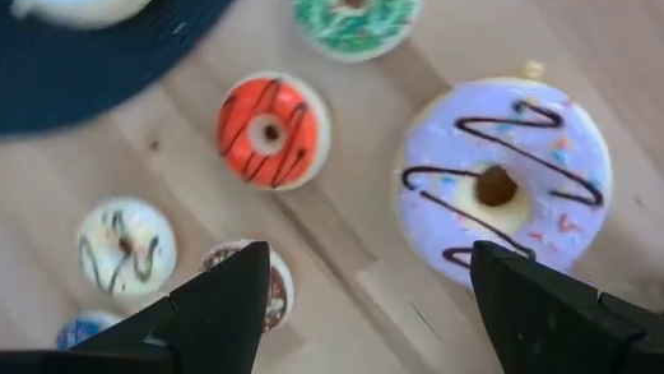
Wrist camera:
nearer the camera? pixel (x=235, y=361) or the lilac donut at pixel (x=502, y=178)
Pixel (x=235, y=361)
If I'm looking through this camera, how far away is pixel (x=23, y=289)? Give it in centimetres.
23.5 centimetres
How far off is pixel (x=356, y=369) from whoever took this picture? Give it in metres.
0.212 metres
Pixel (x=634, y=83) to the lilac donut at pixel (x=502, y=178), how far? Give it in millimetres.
63 millimetres
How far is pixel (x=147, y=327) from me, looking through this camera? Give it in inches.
2.5 inches
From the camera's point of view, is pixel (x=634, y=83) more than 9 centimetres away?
Yes
